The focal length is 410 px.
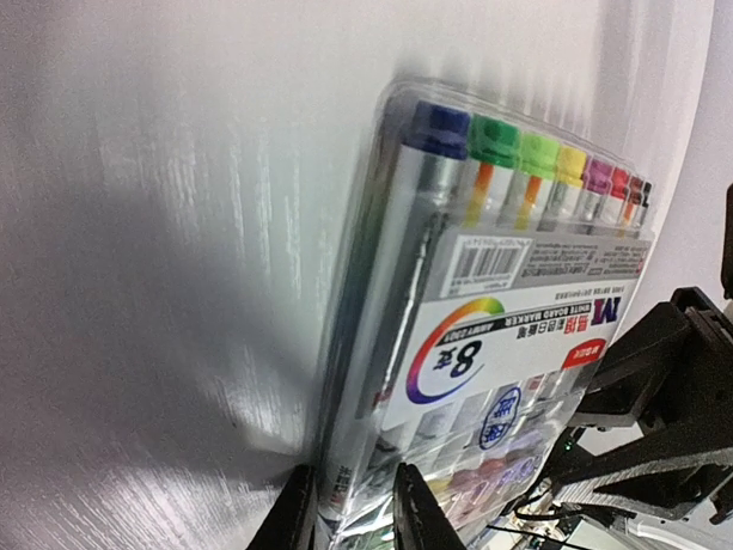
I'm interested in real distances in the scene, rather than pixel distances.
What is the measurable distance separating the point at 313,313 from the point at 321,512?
5.6 centimetres

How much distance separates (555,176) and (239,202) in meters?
0.069

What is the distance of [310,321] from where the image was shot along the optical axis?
0.234 feet

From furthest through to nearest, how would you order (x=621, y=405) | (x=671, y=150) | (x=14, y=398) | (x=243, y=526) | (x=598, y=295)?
1. (x=671, y=150)
2. (x=621, y=405)
3. (x=598, y=295)
4. (x=243, y=526)
5. (x=14, y=398)

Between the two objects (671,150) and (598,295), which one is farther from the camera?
(671,150)

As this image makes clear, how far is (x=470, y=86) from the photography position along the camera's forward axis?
0.232 feet

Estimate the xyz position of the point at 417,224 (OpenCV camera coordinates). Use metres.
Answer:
(0.009, -0.009, 0.068)

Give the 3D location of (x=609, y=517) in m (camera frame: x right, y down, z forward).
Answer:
(0.285, 0.283, 0.360)

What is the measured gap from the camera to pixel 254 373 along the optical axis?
0.221 ft

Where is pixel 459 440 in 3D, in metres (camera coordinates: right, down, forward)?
(0.026, 0.046, 0.104)

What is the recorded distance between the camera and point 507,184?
74 millimetres

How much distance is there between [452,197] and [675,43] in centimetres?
24.7

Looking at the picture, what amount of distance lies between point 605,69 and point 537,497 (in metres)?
0.512

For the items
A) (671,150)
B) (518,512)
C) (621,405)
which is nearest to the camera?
(621,405)

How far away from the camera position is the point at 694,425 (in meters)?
0.108

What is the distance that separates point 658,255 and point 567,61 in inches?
19.34

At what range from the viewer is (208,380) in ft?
0.200

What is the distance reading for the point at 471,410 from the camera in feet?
0.329

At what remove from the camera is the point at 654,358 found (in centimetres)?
14.7

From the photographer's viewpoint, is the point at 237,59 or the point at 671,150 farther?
the point at 671,150

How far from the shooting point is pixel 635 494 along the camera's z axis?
4.85 inches

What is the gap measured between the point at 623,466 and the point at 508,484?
4.9 centimetres

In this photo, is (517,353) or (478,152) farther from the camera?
(517,353)
